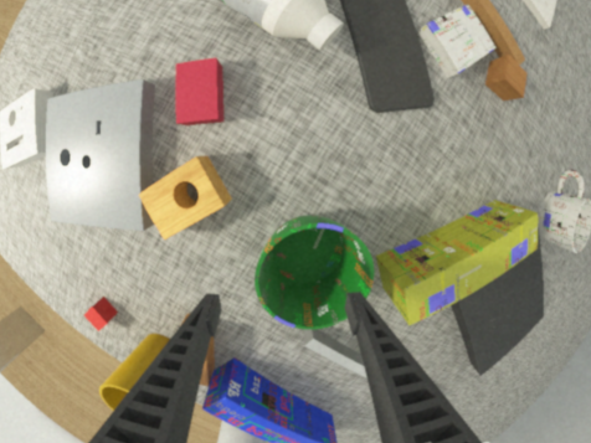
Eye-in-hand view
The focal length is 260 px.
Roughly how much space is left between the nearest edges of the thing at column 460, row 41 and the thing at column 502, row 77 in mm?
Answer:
12
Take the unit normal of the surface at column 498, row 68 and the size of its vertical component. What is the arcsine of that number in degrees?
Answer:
0
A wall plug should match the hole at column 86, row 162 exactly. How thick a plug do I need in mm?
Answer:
14
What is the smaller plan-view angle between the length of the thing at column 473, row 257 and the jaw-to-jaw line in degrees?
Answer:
19
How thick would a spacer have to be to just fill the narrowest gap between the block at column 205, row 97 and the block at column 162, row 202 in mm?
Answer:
28
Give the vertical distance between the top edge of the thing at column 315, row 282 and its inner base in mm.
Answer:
58
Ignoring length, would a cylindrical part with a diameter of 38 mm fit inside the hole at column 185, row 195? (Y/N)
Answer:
N.
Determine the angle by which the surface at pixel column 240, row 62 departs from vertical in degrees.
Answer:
90
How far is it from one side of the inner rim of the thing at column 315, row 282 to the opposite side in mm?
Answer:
80
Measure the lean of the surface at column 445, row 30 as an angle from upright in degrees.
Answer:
90
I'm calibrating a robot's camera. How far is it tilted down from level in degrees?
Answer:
75
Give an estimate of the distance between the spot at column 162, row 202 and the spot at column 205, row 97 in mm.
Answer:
91
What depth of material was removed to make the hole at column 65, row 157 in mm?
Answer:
12
